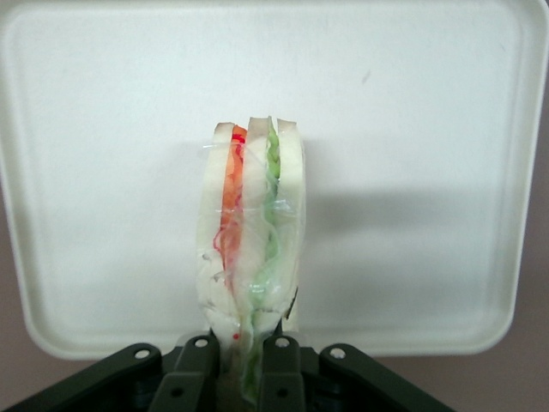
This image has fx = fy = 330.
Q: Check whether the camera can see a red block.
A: No.
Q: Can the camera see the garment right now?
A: No.
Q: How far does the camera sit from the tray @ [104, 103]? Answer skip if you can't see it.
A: 0.240 meters.
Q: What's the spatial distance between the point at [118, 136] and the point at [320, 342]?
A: 0.226 meters.
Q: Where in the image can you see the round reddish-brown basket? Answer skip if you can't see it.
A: skip
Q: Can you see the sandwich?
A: Yes.
